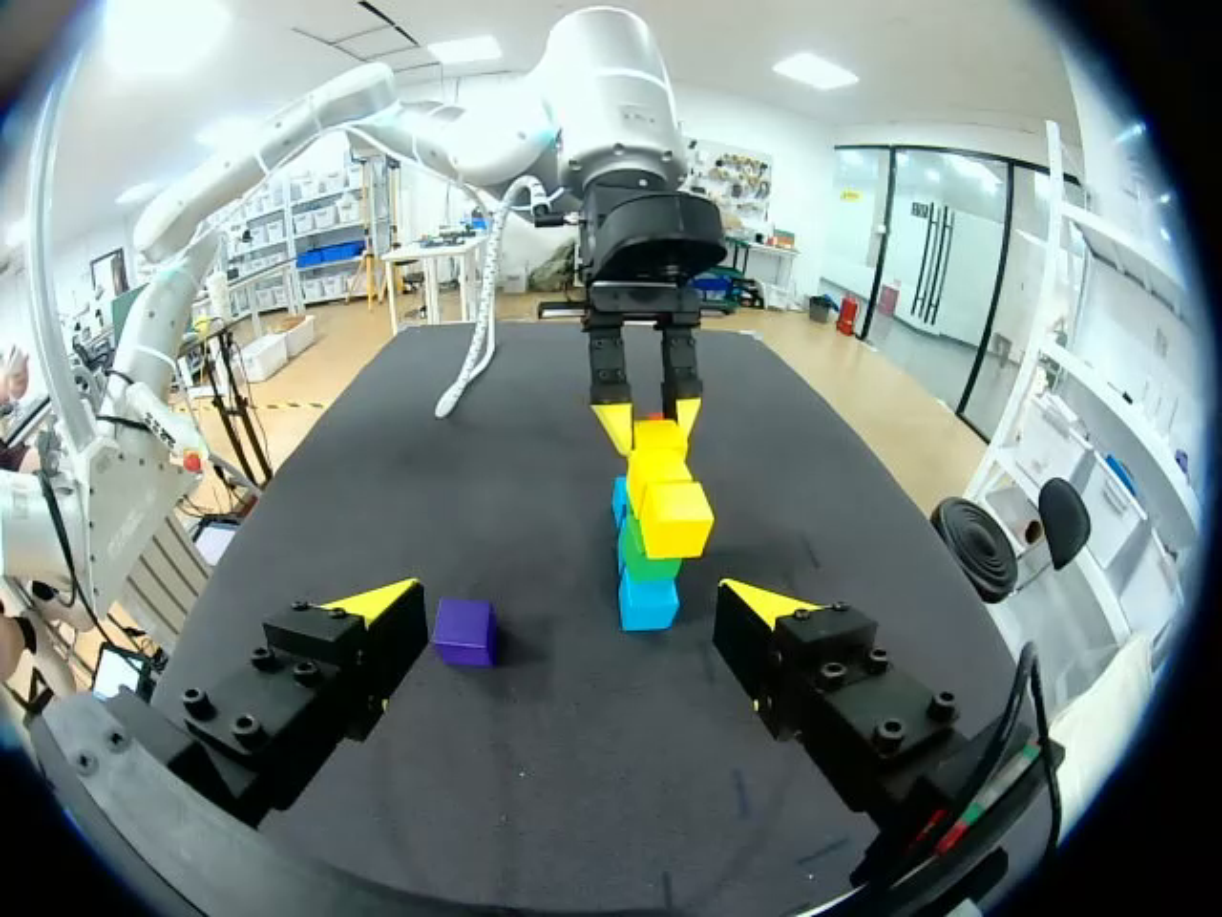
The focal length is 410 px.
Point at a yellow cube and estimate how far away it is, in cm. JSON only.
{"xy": [676, 514], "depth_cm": 19.4}
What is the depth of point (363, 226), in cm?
340.1
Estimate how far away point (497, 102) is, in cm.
22.3
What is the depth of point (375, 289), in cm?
365.6
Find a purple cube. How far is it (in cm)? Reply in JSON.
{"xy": [464, 635], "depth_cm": 19.1}
